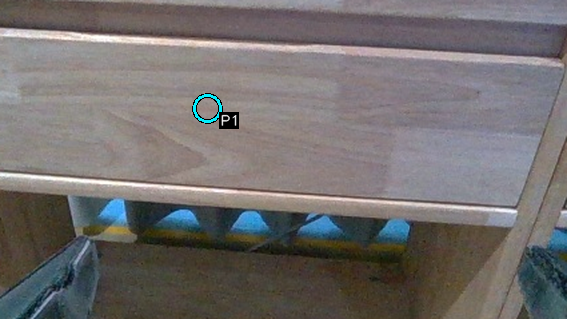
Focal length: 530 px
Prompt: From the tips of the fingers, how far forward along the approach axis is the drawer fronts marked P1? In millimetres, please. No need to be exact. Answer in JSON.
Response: {"estimate_mm": 302}

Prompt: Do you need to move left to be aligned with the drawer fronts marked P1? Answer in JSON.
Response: {"estimate": true}

